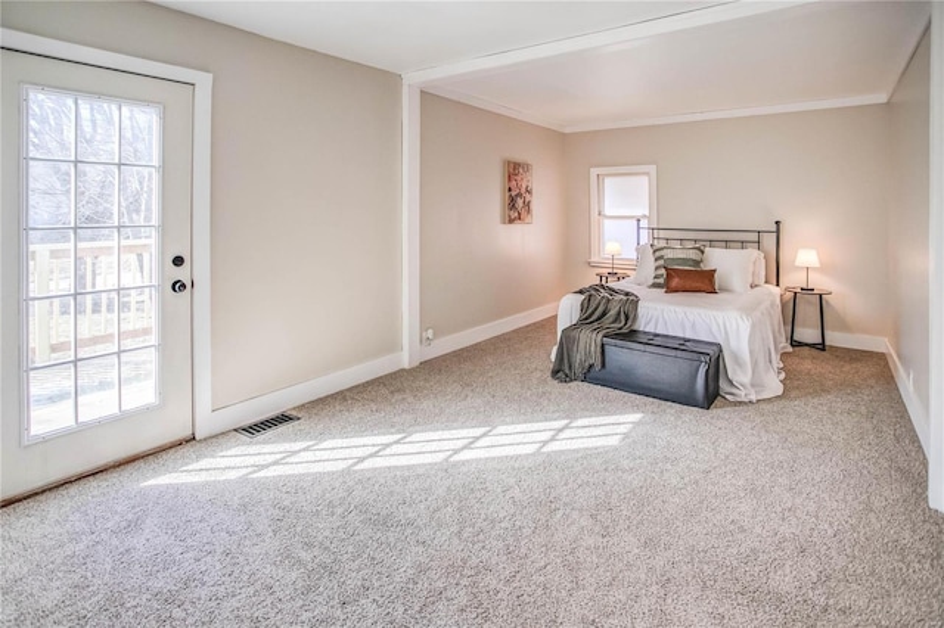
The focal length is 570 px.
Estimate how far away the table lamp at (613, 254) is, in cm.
687.9
